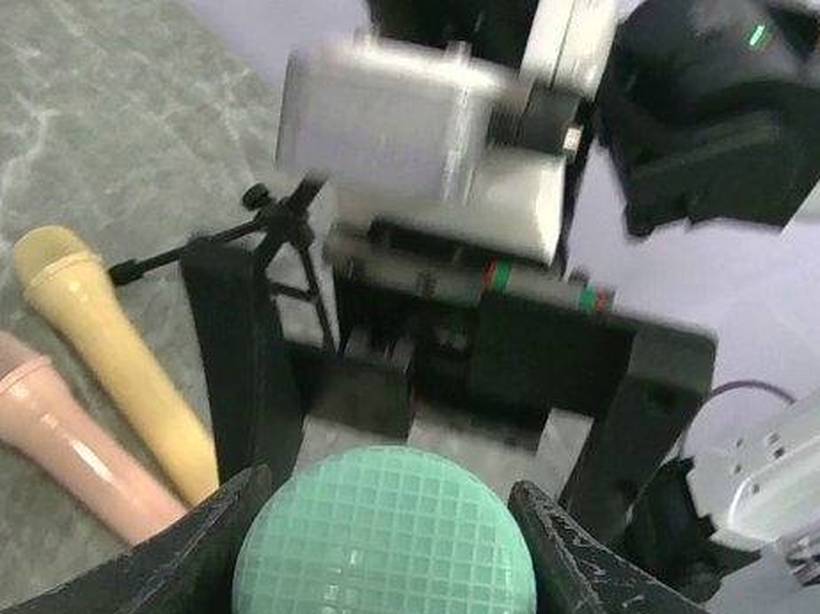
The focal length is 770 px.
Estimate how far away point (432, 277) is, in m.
0.21
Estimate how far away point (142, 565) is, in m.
0.10
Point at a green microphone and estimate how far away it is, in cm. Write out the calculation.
Position in the image: (386, 575)
Edges: (233, 613), (535, 613)
Size in the image = 535 - 233 = 302 px
True size ~ 3.6 cm
Distance = focal length * true size / size in the image = 770 * 3.6 / 302 = 9.2 cm
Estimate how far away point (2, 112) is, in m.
0.54
